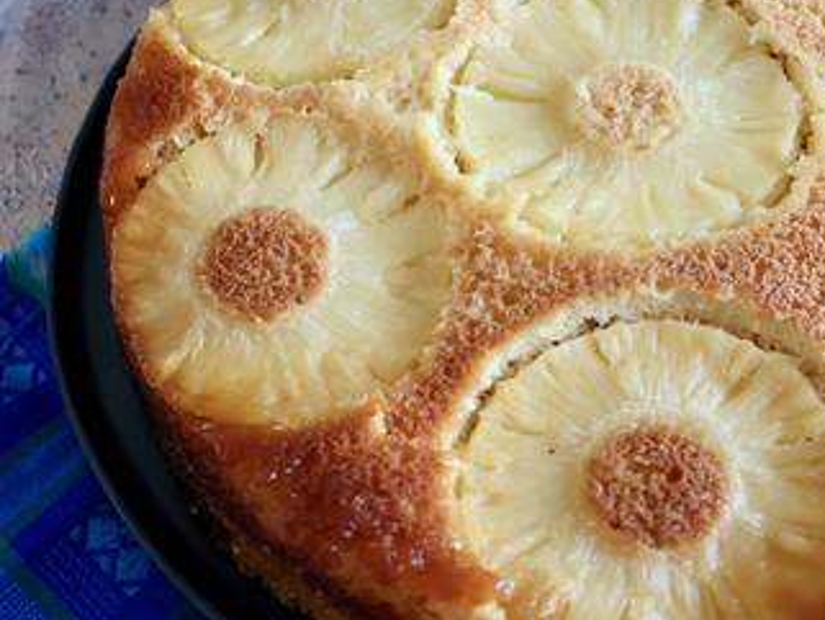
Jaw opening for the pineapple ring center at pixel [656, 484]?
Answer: 28mm
